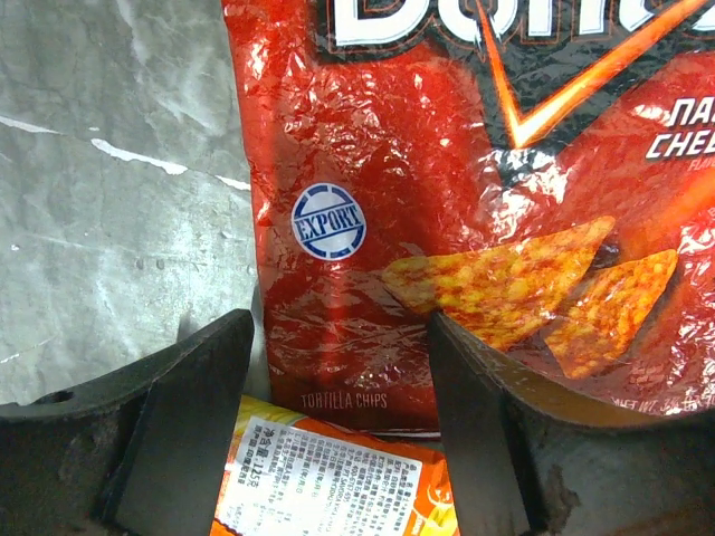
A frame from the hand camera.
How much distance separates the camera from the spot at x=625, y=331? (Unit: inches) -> 5.5 in
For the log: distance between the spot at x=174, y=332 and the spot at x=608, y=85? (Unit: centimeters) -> 15.8 cm
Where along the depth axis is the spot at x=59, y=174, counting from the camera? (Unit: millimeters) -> 142 mm
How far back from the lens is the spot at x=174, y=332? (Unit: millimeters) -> 160 mm
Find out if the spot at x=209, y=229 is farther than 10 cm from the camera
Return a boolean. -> true
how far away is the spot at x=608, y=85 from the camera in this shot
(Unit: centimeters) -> 11.5 cm
